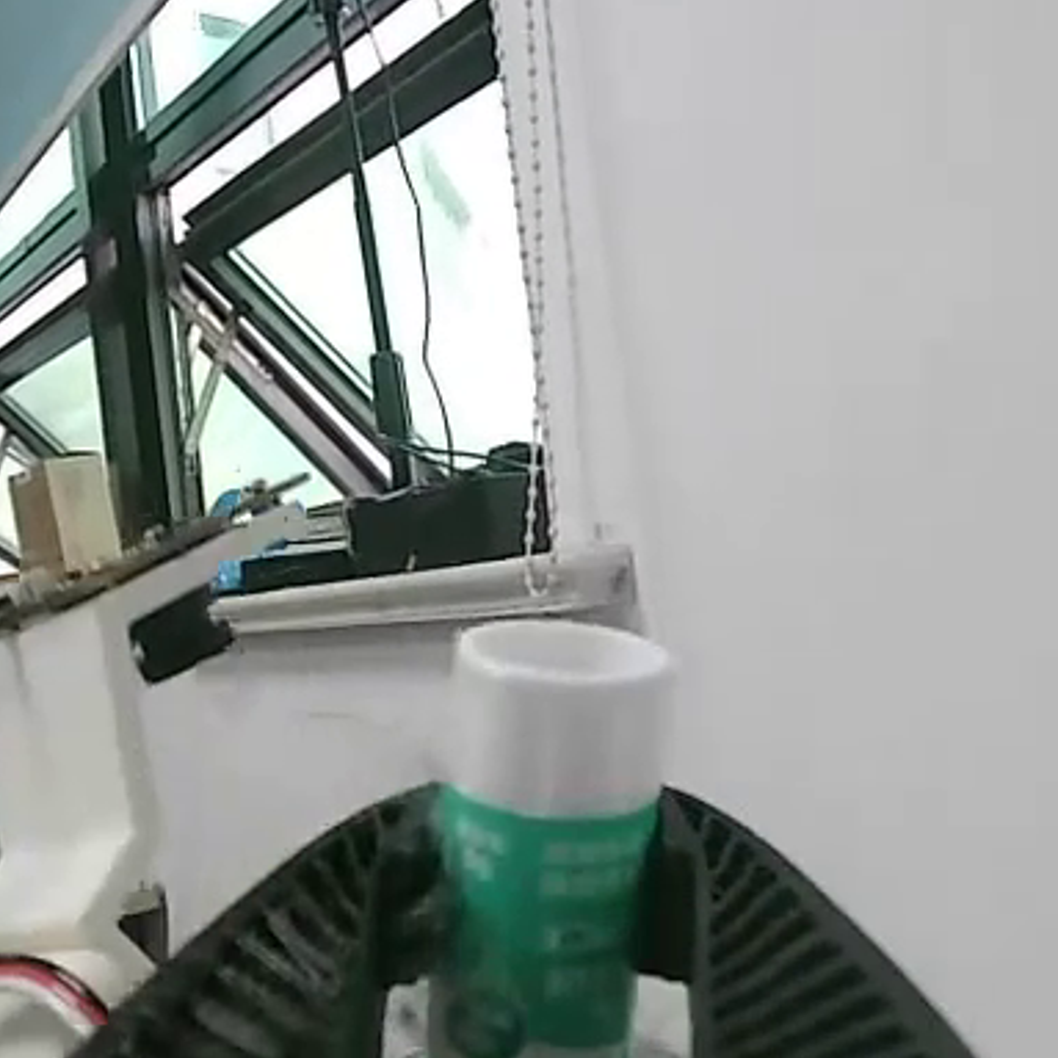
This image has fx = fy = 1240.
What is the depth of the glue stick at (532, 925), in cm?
11.9
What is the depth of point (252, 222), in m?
1.19
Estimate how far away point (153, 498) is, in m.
1.30
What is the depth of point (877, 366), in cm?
52.4
